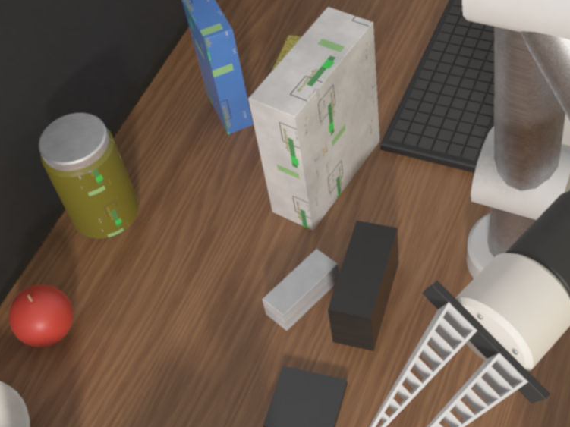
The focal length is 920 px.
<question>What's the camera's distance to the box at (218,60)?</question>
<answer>The box at (218,60) has a depth from the camera of 112.8cm.</answer>
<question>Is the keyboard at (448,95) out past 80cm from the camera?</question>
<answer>Yes.</answer>
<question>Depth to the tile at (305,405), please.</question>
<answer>The depth of the tile at (305,405) is 97.2cm.</answer>
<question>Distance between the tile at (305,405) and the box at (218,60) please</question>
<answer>The straight-line distance between the tile at (305,405) and the box at (218,60) is 43.4cm.</answer>
